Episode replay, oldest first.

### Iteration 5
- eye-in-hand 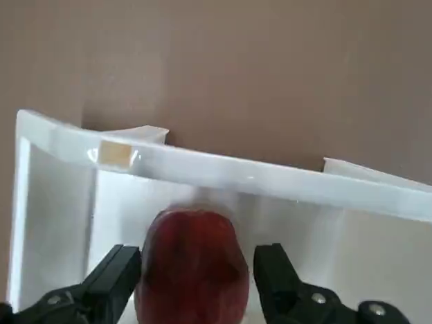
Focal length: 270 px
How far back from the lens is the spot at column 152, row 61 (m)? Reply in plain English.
0.187 metres.
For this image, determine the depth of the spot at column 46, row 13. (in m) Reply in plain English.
About 0.177 metres.

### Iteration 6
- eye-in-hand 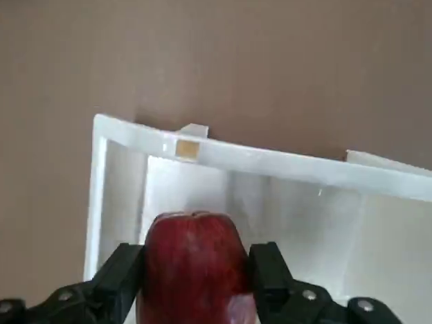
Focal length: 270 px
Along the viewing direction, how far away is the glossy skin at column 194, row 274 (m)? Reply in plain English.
It's about 0.118 metres away.

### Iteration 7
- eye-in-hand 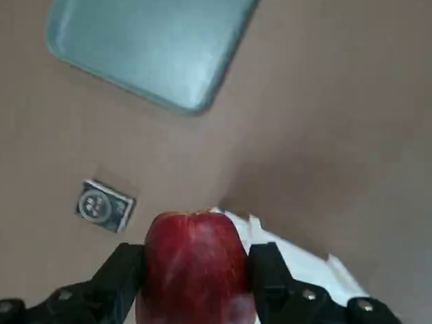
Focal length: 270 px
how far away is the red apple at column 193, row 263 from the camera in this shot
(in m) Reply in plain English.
I'd estimate 0.119 metres.
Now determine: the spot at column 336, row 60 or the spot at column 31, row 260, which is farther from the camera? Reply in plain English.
The more distant is the spot at column 31, row 260.
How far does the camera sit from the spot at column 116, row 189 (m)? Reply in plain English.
Approximately 0.409 metres.
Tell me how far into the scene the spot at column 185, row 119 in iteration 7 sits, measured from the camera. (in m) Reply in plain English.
0.391 metres, roughly.
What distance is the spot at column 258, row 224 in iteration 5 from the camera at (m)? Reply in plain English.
I'd say 0.212 metres.
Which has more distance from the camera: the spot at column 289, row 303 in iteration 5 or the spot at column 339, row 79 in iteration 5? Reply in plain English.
The spot at column 339, row 79 in iteration 5, I'd say.
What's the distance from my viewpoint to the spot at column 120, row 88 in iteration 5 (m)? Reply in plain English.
About 0.188 metres.
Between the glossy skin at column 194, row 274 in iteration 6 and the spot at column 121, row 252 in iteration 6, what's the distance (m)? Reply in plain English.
Roughly 0.036 metres in a straight line.
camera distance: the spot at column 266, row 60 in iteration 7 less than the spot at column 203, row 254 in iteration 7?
no
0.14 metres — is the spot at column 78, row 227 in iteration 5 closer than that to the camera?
no
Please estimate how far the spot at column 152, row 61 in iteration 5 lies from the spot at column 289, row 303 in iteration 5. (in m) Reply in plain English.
0.168 metres
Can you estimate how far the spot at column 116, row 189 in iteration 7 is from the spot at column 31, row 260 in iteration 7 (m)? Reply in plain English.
approx 0.193 metres
